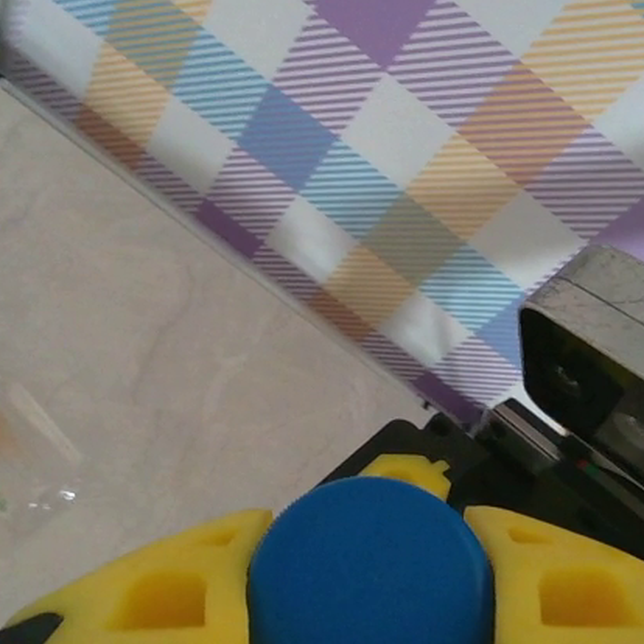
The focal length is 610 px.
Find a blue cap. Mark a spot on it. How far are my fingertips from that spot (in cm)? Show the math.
Where the fingertips would meet: at (371, 544), depth ≈ 9.3 cm
Blue cap: at (369, 582), depth ≈ 7.3 cm
Forward = object depth - fingertip depth = 7.3 - 9.3 = -2.0 cm
Right of the fingertips ≈ 0.0 cm
Down from the fingertips ≈ -0.3 cm
Total distance = √(forward² + right² + down²) = √((-2.0)² + 0.0² + (-0.3)²) = 2.0 cm
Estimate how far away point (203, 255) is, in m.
0.66
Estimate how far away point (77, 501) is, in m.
0.45
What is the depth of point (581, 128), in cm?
55.9
